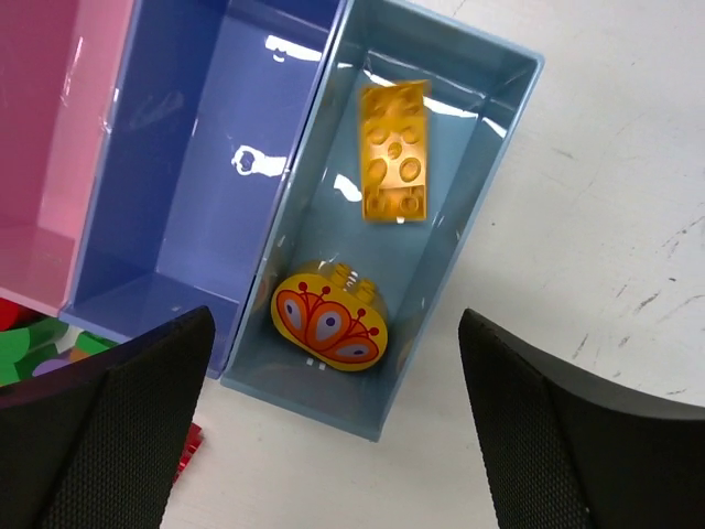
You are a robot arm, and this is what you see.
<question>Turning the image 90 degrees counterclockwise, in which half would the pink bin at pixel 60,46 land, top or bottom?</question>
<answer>Bottom</answer>
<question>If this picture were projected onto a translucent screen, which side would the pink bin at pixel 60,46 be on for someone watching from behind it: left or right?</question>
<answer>Right</answer>
